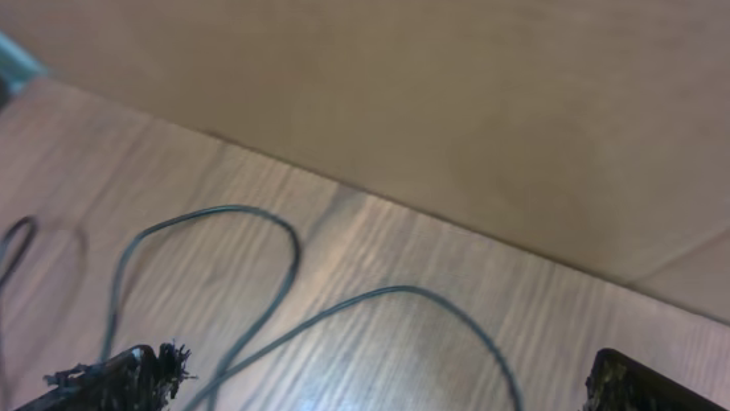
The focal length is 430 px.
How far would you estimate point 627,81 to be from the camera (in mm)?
150

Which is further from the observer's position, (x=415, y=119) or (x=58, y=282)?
(x=58, y=282)

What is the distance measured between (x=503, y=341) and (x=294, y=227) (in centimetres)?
18.7

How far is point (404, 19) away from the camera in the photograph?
0.564ft

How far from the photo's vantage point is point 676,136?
0.162 metres

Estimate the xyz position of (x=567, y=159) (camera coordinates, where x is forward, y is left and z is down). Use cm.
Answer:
(20.5, -9.9, -2.3)

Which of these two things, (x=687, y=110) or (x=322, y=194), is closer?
(x=687, y=110)

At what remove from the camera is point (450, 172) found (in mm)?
270

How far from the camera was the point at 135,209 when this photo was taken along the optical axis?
1.298 ft

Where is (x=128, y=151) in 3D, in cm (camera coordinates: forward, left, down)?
(42.2, 22.7, -5.2)

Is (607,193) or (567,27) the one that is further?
(607,193)

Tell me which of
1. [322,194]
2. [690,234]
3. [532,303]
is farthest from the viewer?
[322,194]

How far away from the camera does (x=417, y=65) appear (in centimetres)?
19.3

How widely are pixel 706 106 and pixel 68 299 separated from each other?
0.451m

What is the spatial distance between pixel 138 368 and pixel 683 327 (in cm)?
34.1

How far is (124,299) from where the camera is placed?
1.192 ft

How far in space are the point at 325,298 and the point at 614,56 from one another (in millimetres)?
257

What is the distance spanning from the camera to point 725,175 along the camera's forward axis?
0.553ft

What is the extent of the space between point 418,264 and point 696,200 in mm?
189

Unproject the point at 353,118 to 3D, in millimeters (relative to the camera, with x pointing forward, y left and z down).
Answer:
(263, 6, -53)

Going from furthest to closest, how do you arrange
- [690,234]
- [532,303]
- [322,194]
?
[322,194] > [532,303] > [690,234]

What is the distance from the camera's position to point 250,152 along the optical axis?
0.400 m

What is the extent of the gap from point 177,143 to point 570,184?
350 mm
